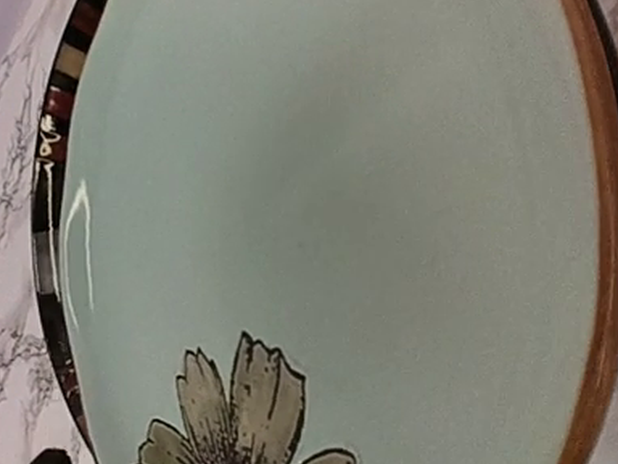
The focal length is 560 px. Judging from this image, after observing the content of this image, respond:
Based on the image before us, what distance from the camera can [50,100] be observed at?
0.207 meters

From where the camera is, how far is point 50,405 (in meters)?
0.304

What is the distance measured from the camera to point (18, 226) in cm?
33.0

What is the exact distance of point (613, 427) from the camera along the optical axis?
11.4 centimetres

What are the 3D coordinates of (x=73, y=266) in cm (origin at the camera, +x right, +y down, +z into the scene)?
(-8.7, 1.4, 19.3)

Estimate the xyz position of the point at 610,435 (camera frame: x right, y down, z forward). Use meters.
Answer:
(0.073, 0.049, 0.115)

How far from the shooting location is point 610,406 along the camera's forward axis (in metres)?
0.115

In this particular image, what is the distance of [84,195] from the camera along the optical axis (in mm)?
190

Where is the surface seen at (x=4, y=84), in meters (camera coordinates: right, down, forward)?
(-0.225, -0.109, 0.358)

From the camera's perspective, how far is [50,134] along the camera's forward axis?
8.14 inches

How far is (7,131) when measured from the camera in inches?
13.70

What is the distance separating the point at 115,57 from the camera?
0.180 meters
